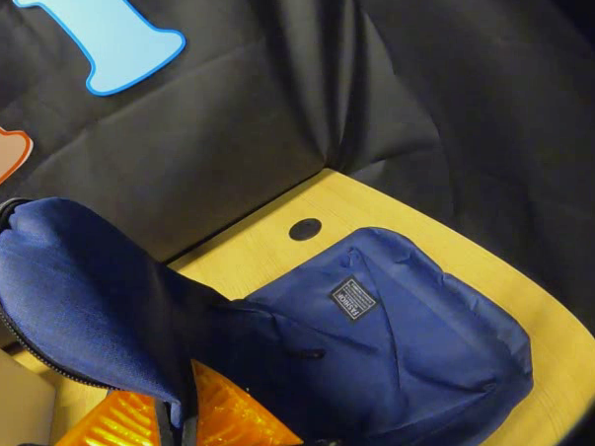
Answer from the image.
Prompt: what depth is the spot at column 242, row 242 at
[1] 46.6 inches
[2] 101.5 inches
[3] 221.2 inches
[4] 21.4 inches
Response: [4]

Prompt: Need the camera-distance difference: the spot at column 118, row 170 minus the spot at column 106, row 427.
[1] 43.0 inches
[2] 24.0 inches
[3] 13.4 inches
Response: [3]

Prompt: Roughly how far is the spot at column 106, row 427 from the spot at column 259, row 37 in the actual scene?
[1] 22.0 inches
[2] 14.0 inches
[3] 34.4 inches
Response: [1]

Prompt: Distance of the spot at column 259, row 37 from the lens?
[1] 8.4 inches
[2] 71.0 inches
[3] 17.2 inches
[4] 34.9 inches
Response: [3]

Prompt: Is the spot at column 111, row 45 set back farther from the camera than the spot at column 195, row 408?
[1] No
[2] Yes
Response: [2]

Prompt: Along the viewing direction, how far away is the spot at column 166, row 117?
[1] 16.2 inches
[2] 8.2 inches
Response: [1]

Prompt: Determine the distance from the spot at column 195, row 408 to the spot at column 242, row 242.
[1] 10.8 inches
[2] 31.2 inches
[3] 18.4 inches
[4] 52.8 inches
Response: [3]

